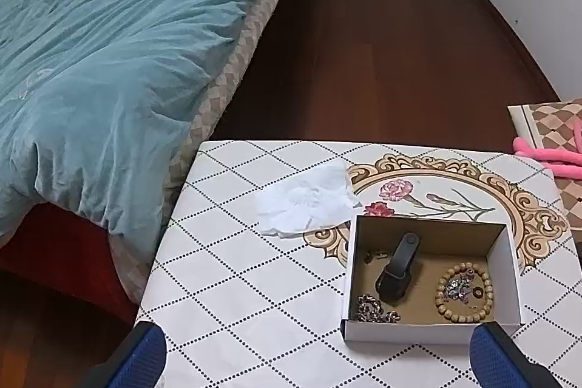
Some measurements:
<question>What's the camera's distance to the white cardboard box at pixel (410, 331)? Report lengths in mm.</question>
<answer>336 millimeters</answer>
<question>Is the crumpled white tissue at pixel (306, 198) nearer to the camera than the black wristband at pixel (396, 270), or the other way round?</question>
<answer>the black wristband</answer>
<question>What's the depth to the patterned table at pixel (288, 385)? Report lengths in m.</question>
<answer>0.358 meters</answer>
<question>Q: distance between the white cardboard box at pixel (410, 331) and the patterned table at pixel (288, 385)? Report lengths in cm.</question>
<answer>13.7 centimeters</answer>
